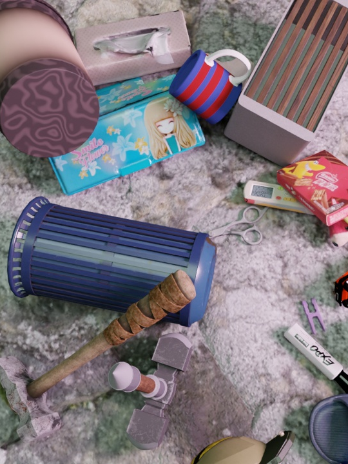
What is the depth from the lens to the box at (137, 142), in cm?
89.6
